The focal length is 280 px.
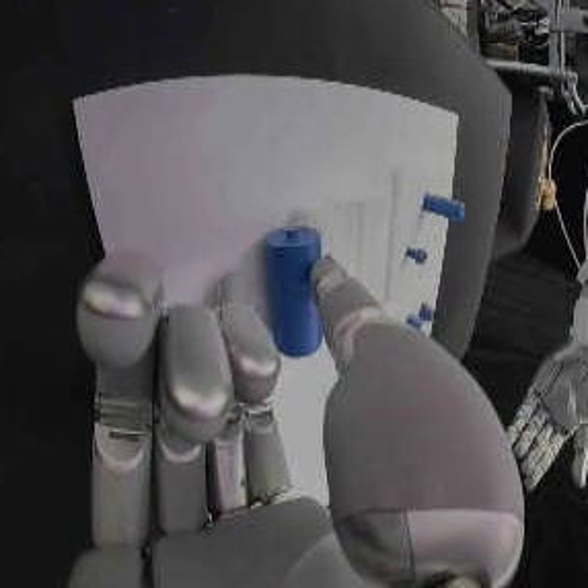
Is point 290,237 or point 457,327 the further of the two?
point 457,327

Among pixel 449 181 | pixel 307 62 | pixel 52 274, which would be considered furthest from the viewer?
pixel 449 181

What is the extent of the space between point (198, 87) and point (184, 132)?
19mm

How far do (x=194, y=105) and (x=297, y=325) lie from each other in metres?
0.109

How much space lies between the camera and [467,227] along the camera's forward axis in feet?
1.336

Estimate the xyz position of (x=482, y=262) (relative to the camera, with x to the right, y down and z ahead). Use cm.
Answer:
(42.4, -6.9, 54.6)

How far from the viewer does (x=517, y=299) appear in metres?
1.626

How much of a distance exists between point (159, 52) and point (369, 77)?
146 mm

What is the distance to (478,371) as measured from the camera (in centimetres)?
117.2

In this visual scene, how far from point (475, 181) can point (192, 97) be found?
1.480 feet

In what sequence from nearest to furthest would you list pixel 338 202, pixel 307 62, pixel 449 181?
pixel 307 62, pixel 338 202, pixel 449 181

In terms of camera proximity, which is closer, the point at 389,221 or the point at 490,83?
the point at 389,221

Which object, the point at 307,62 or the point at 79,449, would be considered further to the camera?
the point at 307,62

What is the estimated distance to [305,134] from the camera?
158 mm

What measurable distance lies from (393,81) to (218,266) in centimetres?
18.6

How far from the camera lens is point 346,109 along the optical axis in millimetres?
174

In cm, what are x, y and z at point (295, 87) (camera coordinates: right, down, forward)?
(0.1, -9.6, 14.7)

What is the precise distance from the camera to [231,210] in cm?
14.1

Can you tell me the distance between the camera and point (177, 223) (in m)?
0.124

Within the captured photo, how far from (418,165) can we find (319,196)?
0.435 feet

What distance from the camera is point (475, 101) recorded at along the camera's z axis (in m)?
0.330

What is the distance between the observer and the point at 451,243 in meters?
0.368

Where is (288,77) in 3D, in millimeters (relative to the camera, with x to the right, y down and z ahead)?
(-3, -100, 143)
